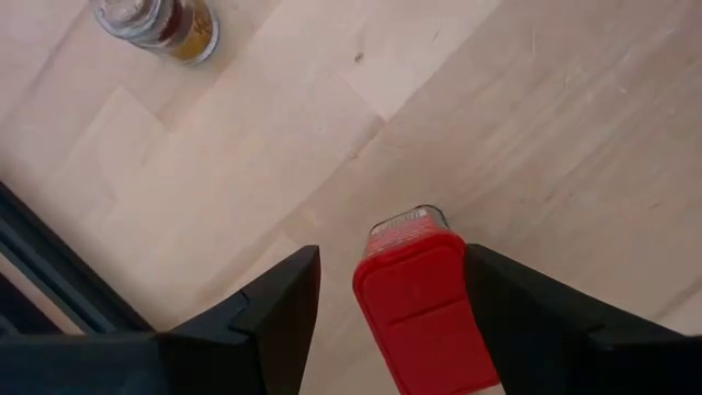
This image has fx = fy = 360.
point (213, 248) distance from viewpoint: 23.2 cm
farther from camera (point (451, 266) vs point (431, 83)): Point (431, 83)
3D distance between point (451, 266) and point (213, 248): 16.2 cm
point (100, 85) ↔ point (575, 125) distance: 28.8 cm
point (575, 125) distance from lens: 19.6 cm
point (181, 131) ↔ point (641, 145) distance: 26.9 cm
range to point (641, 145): 19.3 cm
